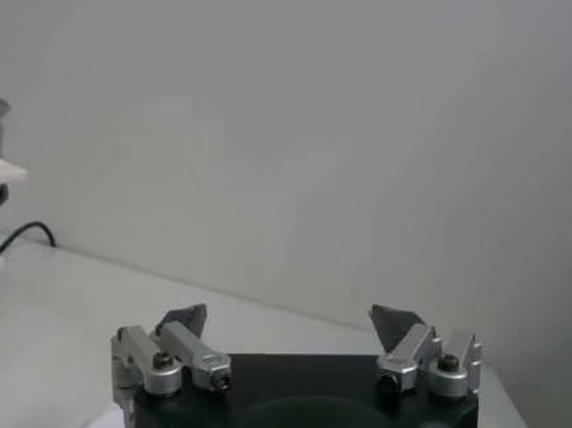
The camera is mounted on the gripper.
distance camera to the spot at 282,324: 55.2 centimetres.
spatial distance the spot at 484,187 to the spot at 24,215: 63.2 centimetres.
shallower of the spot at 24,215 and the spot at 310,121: The spot at 310,121.
